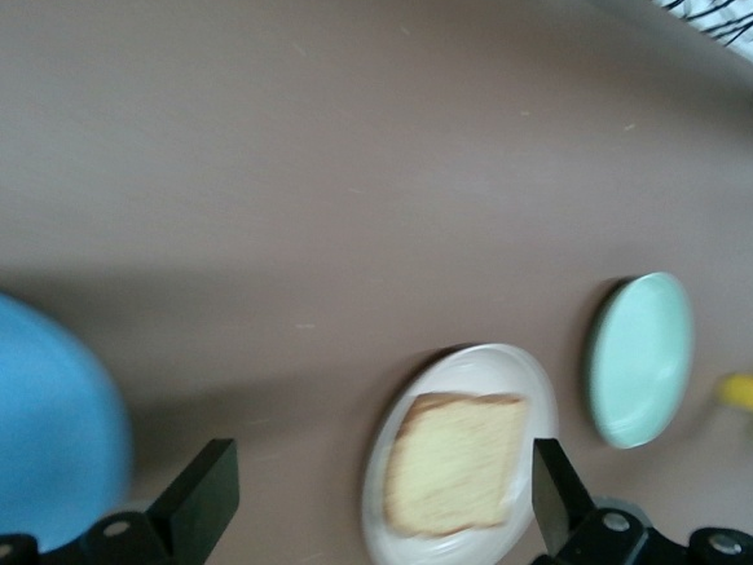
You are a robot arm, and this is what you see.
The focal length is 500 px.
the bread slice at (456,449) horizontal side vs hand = right
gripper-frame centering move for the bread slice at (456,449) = 1.6in right; 4.6in down
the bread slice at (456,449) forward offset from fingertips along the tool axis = 9.5in
